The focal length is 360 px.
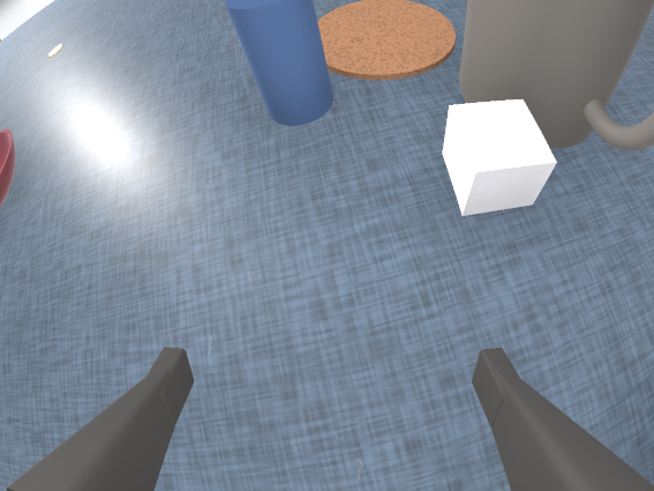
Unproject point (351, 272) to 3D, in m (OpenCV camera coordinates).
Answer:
(0.009, 0.010, 0.139)

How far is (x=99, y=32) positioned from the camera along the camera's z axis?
30.0 cm

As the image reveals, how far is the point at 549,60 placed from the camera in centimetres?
10.6

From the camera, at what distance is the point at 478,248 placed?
13.3 cm

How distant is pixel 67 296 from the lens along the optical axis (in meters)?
0.158

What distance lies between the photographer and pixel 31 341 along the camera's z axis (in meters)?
0.151

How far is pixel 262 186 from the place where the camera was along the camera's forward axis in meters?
0.163

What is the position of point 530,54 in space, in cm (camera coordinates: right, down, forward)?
(7.7, -7.2, 11.0)

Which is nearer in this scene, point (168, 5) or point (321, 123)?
point (321, 123)

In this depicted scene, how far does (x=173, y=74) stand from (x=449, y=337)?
0.778ft

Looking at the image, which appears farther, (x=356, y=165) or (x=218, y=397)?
(x=356, y=165)

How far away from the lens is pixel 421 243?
0.455 feet

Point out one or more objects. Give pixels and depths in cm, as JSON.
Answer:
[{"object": "cube", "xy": [495, 155], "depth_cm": 11.2}, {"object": "mug", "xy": [574, 43], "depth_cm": 9.4}, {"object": "coaster", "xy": [385, 39], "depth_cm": 19.0}, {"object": "cylinder", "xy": [283, 45], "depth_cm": 13.1}]

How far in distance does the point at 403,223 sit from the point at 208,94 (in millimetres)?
145

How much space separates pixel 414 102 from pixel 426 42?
0.168 feet

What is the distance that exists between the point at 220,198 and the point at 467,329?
4.78 inches

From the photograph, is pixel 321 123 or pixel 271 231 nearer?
pixel 271 231

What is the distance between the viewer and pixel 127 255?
0.528ft
